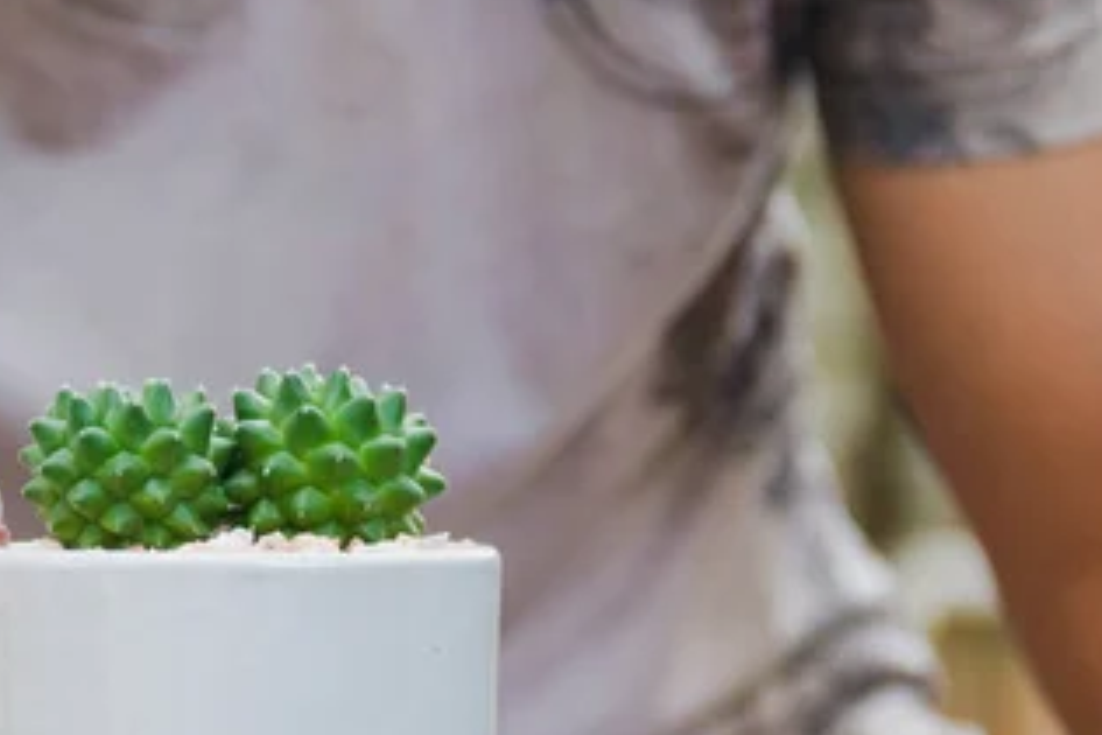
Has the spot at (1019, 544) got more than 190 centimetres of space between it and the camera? nope
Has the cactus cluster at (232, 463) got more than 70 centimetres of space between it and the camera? yep
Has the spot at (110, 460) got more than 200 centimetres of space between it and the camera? nope
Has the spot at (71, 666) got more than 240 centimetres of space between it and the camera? nope
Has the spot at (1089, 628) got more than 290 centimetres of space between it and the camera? nope
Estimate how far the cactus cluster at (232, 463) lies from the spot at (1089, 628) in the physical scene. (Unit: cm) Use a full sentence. The actual distance between the spot at (1089, 628) and the cactus cluster at (232, 463) is close to 55.5 centimetres.
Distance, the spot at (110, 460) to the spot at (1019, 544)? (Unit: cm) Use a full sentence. Between the spot at (110, 460) and the spot at (1019, 544), the distance is 58.2 centimetres.
